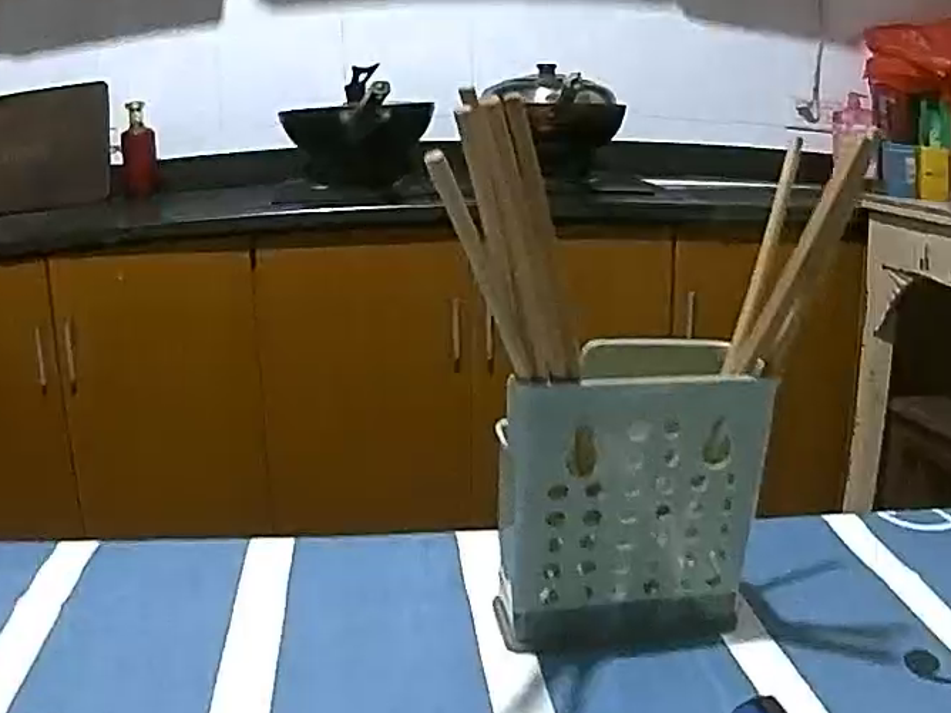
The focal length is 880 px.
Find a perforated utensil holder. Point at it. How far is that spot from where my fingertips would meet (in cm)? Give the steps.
Where the fingertips would meet: pixel (362, 697), depth ≈ 13.1 cm
Perforated utensil holder: pixel (631, 470), depth ≈ 39.9 cm
Ahead = object depth - fingertip depth = 39.9 - 13.1 = 26.8 cm
Right of the fingertips ≈ 12.6 cm
Down from the fingertips ≈ -3.5 cm
Distance = sqrt(ahead^2 + right^2 + down^2) = sqrt(26.8^2 + 12.6^2 + (-3.5)^2) = 29.8 cm
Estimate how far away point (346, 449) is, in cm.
163.5
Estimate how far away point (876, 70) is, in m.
1.774
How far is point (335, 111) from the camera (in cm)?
157.3
